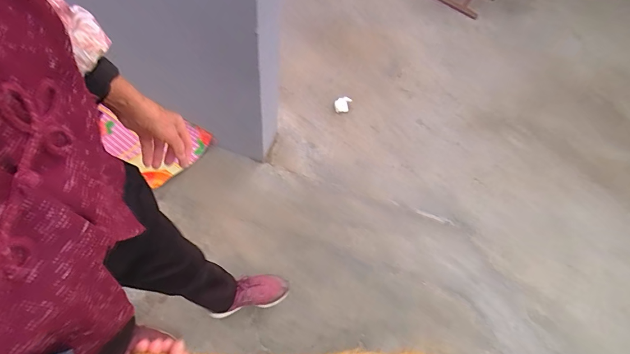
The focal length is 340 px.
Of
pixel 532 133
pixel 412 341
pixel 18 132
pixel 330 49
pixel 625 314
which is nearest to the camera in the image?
pixel 18 132

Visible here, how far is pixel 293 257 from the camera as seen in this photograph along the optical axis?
1157 mm

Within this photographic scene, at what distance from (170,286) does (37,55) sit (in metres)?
0.563

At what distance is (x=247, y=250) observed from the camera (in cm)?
115.1

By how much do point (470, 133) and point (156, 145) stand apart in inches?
52.03

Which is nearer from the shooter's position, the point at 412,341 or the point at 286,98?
the point at 412,341

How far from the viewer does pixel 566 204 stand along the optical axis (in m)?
1.315

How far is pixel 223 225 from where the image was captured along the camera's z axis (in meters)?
1.191

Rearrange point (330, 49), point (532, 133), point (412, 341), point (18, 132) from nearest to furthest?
point (18, 132)
point (412, 341)
point (532, 133)
point (330, 49)

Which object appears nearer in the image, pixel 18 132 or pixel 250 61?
pixel 18 132

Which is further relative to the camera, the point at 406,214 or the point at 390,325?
the point at 406,214

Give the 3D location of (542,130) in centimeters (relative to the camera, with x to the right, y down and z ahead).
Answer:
(95.4, -19.6, 145.4)

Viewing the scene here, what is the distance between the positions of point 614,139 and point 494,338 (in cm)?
106.8

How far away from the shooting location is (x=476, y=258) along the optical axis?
120.2cm

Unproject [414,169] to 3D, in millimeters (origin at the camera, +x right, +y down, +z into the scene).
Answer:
(397, -29, 1370)

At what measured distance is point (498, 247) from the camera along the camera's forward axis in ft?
4.002

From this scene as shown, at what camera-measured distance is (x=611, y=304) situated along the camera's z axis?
1.161 m

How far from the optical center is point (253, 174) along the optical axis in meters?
1.300

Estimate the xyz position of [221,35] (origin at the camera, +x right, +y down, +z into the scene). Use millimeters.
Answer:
(-250, -380, 908)

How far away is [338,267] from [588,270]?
2.858 feet

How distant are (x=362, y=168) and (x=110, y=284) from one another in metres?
1.089

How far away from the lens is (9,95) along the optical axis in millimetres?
166

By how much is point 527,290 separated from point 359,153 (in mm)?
745
